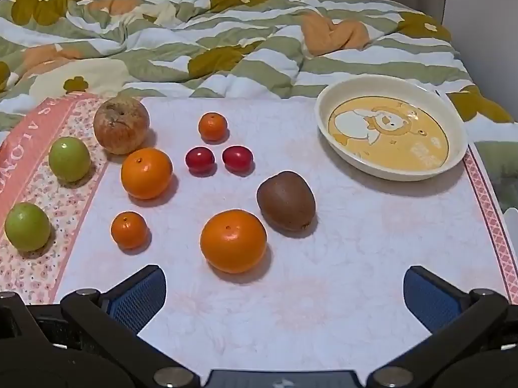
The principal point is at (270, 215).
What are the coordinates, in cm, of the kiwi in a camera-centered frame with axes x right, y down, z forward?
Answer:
(0.5, 1.9, 36.0)
